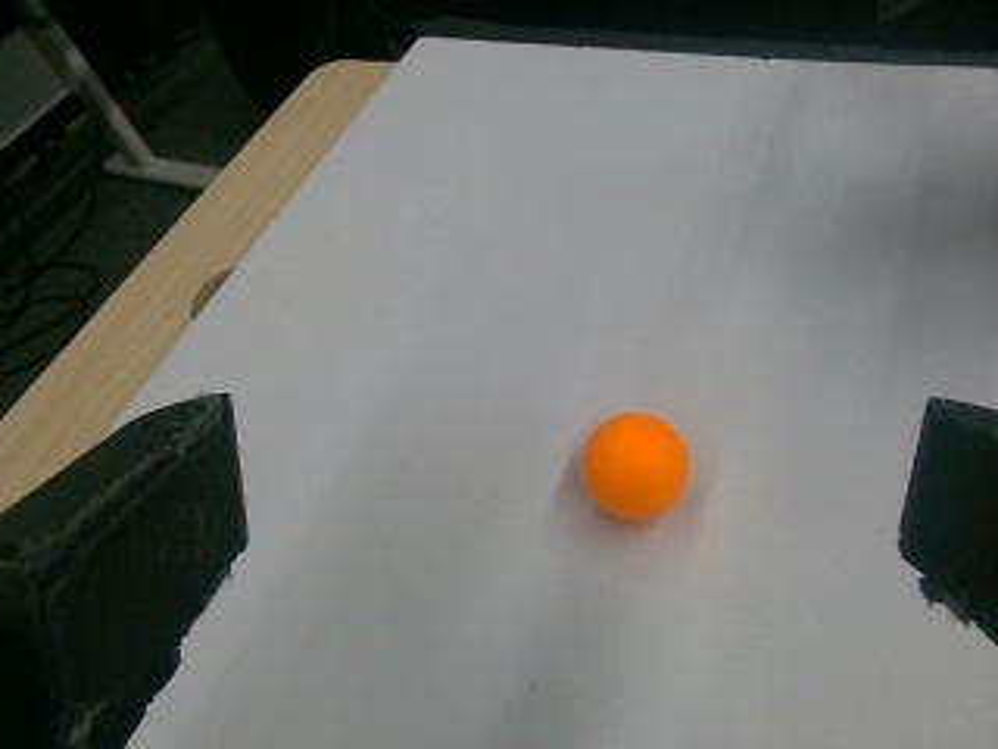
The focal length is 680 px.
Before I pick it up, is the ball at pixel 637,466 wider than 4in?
No.
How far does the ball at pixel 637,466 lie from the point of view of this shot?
Looks like 24.3cm.
